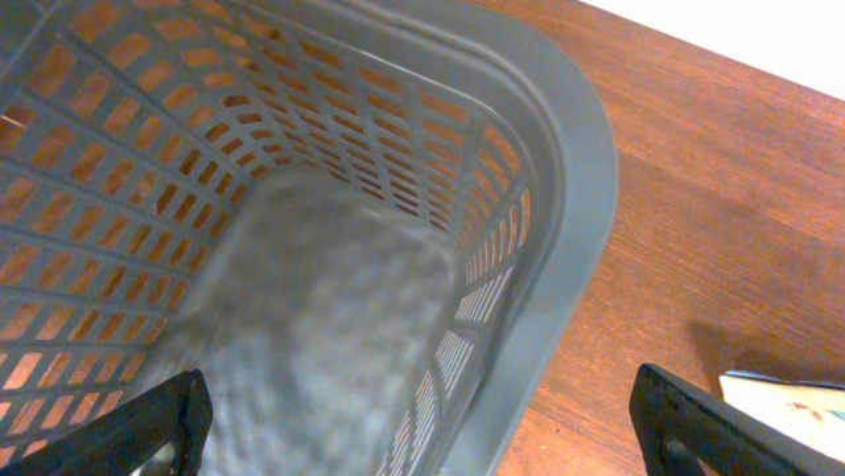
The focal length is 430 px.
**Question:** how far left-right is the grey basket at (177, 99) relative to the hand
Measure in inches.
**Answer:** 7.0 inches to the left

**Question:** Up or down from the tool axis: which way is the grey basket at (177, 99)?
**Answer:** up

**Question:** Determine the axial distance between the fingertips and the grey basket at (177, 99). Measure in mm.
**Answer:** 249 millimeters

